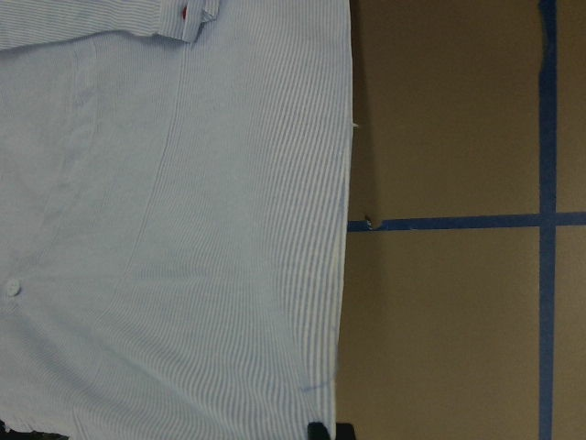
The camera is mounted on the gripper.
Input: I'm checking: the spot at pixel [136, 65] further than 80 centimeters from the camera?
A: No
B: Yes
Output: A: No
Input: Depth ordering question: the spot at pixel [417, 49] in front of the spot at pixel [355, 354] relative to the camera?
A: Yes
B: No
Output: A: Yes
Input: What's the distance from my viewpoint to the spot at pixel [543, 324]?
A: 33.2 centimeters
B: 47.8 centimeters
Output: A: 33.2 centimeters
Input: Give me the direct distance from the spot at pixel [543, 324] to the spot at pixel [265, 426].
A: 113.2 centimeters
B: 24.2 centimeters
C: 11.2 centimeters
D: 52.4 centimeters
Output: B: 24.2 centimeters
Input: The spot at pixel [265, 426] or the spot at pixel [528, 49]: which one is nearer the camera?
A: the spot at pixel [265, 426]
B: the spot at pixel [528, 49]
Output: A: the spot at pixel [265, 426]
Input: Determine whether the spot at pixel [515, 289] is located at a distance greater than 17 centimeters from the camera.
A: Yes
B: No
Output: A: Yes
